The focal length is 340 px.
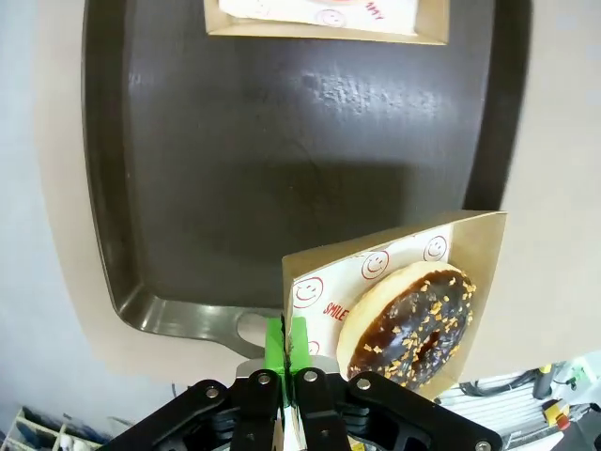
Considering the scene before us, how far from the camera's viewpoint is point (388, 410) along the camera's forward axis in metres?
0.084

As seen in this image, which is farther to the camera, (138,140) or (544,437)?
(544,437)

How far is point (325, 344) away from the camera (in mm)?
170

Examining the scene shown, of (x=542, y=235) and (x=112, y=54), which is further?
(x=542, y=235)

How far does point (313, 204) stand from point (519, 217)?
0.632 ft

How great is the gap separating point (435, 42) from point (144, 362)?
0.368 m

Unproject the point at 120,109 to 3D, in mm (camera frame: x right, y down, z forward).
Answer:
(-119, -84, 203)

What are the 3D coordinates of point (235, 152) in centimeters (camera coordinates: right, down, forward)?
(-4.0, -5.4, 22.5)

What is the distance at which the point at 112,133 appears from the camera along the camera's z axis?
0.682 ft

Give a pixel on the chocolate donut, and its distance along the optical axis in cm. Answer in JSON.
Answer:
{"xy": [413, 324], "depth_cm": 15.3}

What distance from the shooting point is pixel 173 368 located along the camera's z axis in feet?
1.032

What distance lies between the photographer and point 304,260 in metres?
0.142

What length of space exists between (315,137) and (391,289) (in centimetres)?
11.8

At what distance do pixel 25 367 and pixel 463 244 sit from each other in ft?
5.792

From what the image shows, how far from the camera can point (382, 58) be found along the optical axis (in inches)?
7.83

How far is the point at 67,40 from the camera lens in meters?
0.177

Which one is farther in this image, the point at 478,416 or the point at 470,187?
the point at 478,416

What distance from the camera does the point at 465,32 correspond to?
191mm
